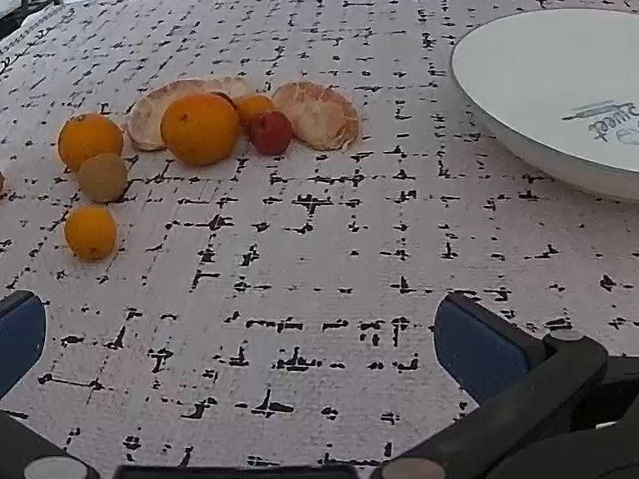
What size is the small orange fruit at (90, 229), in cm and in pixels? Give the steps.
Actual span ≈ 2.6 cm
Edges: (90, 205), (90, 261)
Span in pixels = 261 − 205 = 56 px
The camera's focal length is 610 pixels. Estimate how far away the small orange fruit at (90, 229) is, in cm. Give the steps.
Distance from the camera = focal length × actual span ÷ span in pixels = 610 × 2.6 ÷ 56 = 28.3 cm
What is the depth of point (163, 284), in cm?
26.1
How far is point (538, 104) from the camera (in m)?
0.328
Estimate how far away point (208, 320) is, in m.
0.239
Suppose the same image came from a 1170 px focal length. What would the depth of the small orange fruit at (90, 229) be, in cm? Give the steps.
Distance from the camera = focal length × actual span ÷ span in pixels = 1170 × 2.6 ÷ 56 = 54.3 cm
